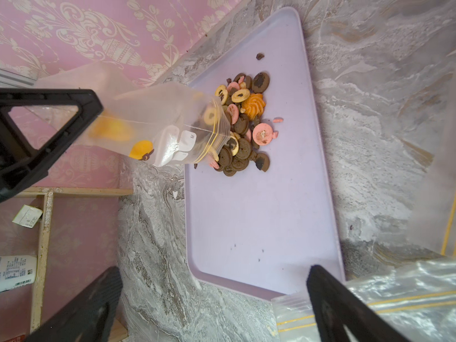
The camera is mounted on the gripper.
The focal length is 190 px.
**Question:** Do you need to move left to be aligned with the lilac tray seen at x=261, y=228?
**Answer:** no

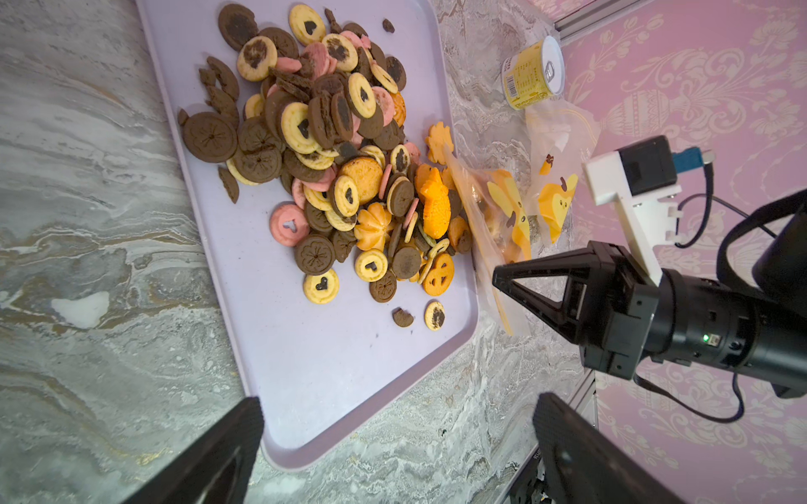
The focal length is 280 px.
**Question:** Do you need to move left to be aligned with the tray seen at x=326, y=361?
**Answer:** yes

